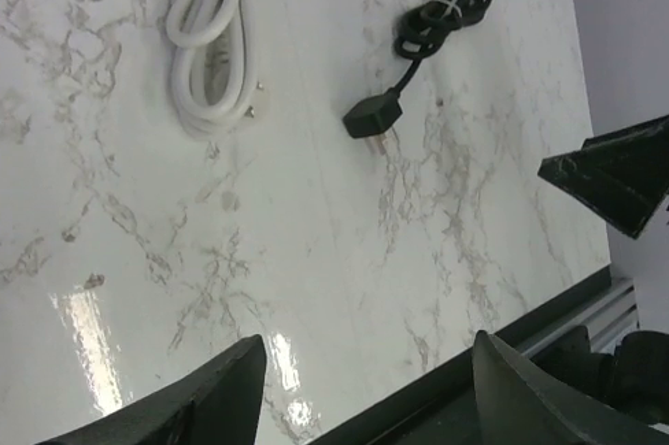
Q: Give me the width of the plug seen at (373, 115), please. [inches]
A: The true width of the plug seen at (373, 115) is 1.7 in.
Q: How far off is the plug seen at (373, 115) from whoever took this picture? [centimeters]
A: The estimated depth of the plug seen at (373, 115) from the camera is 37.8 cm.
